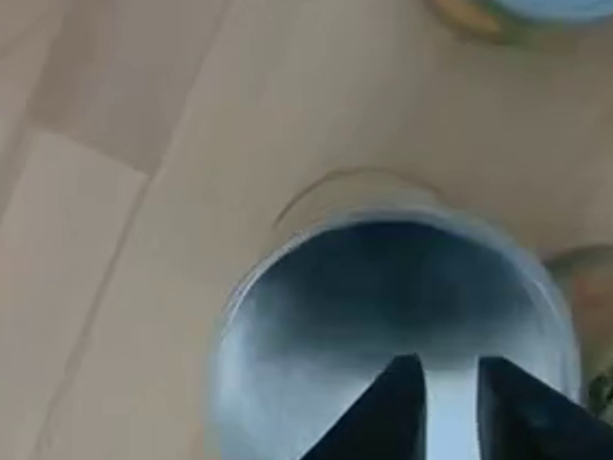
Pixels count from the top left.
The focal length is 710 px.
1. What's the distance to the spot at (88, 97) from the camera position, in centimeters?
26.6 cm.
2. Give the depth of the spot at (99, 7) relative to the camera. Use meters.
0.261 m.
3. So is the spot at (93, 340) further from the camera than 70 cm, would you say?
No.
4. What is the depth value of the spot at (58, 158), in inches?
10.6 in.
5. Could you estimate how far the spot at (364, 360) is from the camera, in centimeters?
13.0 cm.
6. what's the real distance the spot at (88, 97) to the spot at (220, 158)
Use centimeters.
6.2 cm.
